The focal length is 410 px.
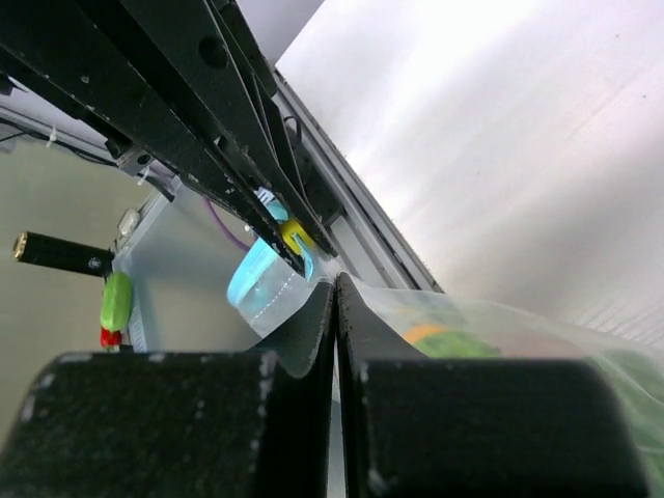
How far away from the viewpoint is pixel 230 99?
0.147 meters

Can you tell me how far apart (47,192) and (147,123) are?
1.182 meters

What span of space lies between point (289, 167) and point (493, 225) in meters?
0.264

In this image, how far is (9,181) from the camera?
3.344 feet

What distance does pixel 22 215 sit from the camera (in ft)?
3.535

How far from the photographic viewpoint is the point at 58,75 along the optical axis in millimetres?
126

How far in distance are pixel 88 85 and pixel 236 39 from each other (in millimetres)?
75

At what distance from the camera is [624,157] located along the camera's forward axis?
1.092 ft

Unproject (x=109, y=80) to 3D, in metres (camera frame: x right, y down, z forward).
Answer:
(-0.074, -0.056, 0.131)

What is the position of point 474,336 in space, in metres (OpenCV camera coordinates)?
(0.124, 0.077, 0.364)

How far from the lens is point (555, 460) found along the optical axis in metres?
0.030

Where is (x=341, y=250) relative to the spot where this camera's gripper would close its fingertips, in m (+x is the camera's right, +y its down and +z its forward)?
(0.008, -0.018, 0.349)

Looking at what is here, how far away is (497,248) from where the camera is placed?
1.247ft

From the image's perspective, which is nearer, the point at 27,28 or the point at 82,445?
the point at 82,445

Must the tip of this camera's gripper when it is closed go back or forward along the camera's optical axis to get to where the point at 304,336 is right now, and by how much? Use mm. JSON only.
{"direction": "back", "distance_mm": 51}

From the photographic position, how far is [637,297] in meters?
0.302

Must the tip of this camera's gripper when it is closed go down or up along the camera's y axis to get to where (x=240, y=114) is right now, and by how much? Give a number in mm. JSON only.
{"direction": "up", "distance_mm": 68}

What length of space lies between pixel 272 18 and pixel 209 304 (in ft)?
1.665

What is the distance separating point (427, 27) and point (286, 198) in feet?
1.510

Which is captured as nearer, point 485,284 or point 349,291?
point 349,291

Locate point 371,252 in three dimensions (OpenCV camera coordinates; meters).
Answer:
(0.041, 0.002, 0.471)

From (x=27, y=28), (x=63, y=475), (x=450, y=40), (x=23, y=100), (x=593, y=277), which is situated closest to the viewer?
(x=63, y=475)

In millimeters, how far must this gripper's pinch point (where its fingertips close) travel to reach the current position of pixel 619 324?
269

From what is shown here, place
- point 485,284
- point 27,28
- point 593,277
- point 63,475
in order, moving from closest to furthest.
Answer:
point 63,475, point 27,28, point 593,277, point 485,284

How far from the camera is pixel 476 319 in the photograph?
1.220 feet

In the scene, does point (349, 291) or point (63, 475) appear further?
point (349, 291)

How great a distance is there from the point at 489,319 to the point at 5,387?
143.7cm
